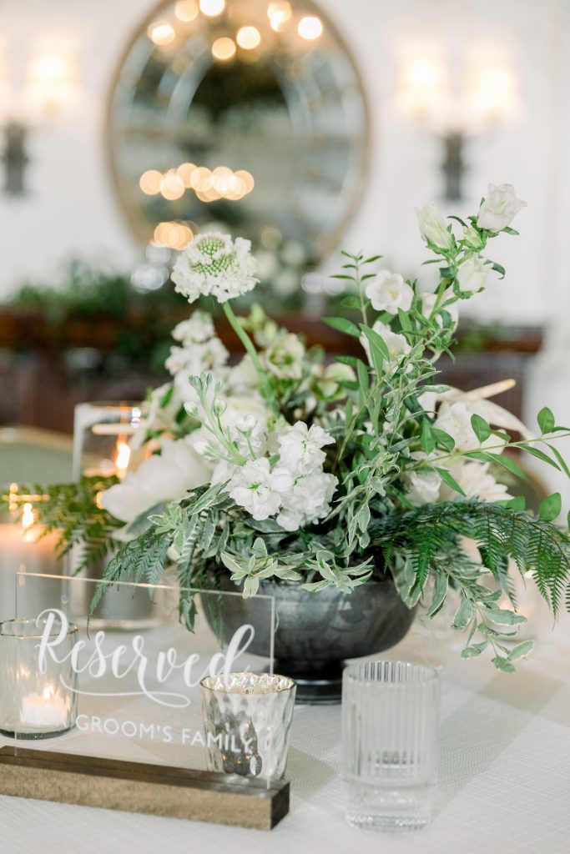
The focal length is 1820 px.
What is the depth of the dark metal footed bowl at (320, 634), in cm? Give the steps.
Opposite edges: (205, 616), (415, 616)
True size ~ 17.1 cm
Size in the image = 415 - 205 = 210 px
Distance = focal length * true size / size in the image = 1820 * 17.1 / 210 = 148.2 cm
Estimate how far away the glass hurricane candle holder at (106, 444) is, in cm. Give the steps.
Opposite edges: (103, 403), (103, 473)
True size ~ 6.8 cm
Size in the image = 473 - 403 = 70 px
Distance = focal length * true size / size in the image = 1820 * 6.8 / 70 = 176.8 cm
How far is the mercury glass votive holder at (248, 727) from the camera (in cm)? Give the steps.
Opposite edges: (249, 672), (249, 778)
True size ~ 7.6 cm
Size in the image = 778 - 672 = 106 px
Distance = focal length * true size / size in the image = 1820 * 7.6 / 106 = 130.5 cm
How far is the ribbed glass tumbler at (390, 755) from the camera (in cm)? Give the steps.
Opposite edges: (390, 660), (390, 830)
True size ~ 11.8 cm
Size in the image = 830 - 660 = 170 px
Distance = focal length * true size / size in the image = 1820 * 11.8 / 170 = 126.3 cm
